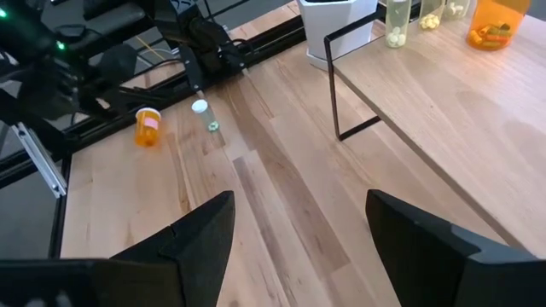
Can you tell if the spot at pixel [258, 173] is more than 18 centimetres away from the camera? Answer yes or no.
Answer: yes
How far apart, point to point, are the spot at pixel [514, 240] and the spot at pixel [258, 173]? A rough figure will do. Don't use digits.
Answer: thirty-two centimetres
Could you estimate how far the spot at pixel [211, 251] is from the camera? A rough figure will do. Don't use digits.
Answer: eight centimetres
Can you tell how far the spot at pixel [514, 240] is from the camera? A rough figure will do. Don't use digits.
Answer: eighteen centimetres
